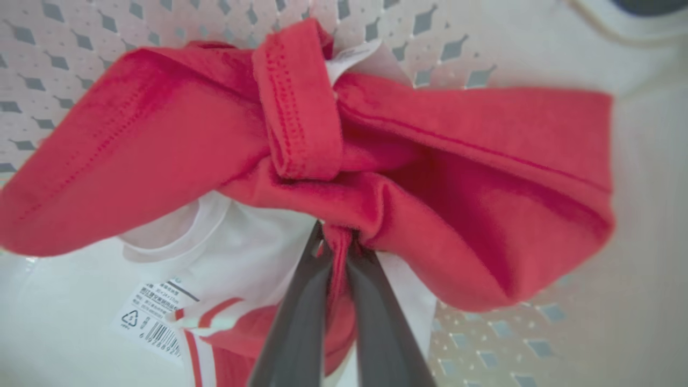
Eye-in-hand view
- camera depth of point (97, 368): 0.136 m
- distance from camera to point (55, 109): 0.102 m
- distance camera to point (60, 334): 0.133 m
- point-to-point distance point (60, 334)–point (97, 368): 0.027 m
